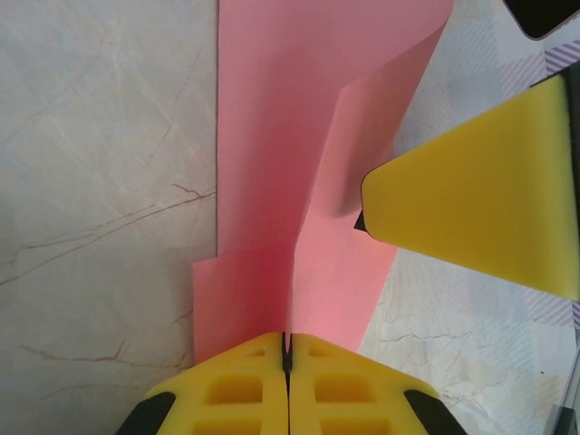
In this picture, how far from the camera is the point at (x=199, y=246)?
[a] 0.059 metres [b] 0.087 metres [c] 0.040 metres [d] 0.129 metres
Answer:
[b]
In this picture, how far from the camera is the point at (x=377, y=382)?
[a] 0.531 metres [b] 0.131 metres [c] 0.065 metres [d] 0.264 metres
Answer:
[c]
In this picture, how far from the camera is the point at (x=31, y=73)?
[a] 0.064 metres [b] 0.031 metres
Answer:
[a]
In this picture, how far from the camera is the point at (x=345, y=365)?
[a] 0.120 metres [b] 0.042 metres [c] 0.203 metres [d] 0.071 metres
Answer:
[d]
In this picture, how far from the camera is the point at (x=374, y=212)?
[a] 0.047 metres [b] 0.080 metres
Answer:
[b]
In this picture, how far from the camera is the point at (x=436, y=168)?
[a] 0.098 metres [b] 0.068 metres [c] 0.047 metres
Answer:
[b]
